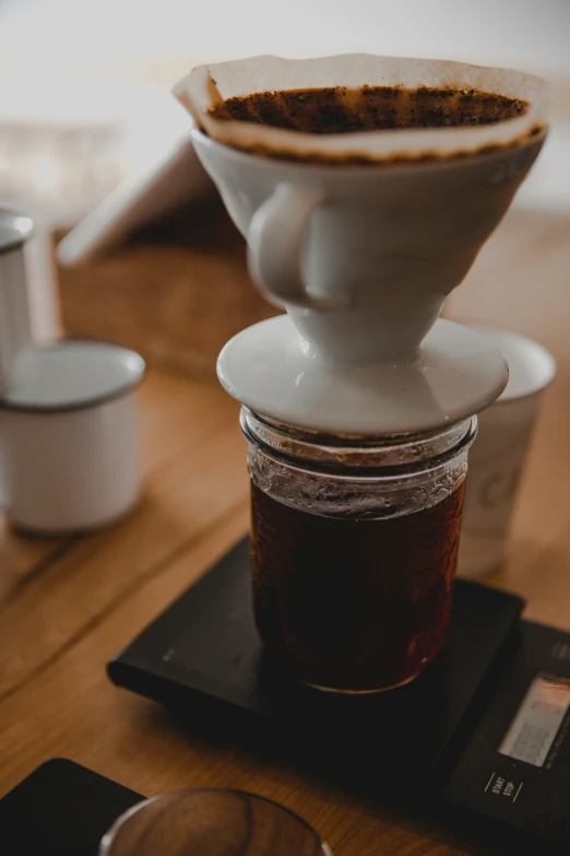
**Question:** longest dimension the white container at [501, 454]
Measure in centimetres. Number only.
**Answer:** 9.9

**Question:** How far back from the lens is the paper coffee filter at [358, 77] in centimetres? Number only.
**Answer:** 45.9

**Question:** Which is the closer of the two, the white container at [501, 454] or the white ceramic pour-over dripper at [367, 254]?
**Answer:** white ceramic pour-over dripper

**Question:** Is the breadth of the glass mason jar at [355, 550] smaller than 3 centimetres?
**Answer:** No.

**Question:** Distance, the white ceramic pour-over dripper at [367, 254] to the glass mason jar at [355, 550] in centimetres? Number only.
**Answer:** 11.0

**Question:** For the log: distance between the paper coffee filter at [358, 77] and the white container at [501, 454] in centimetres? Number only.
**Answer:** 16.8

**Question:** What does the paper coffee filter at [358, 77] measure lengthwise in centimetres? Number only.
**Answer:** 11.4

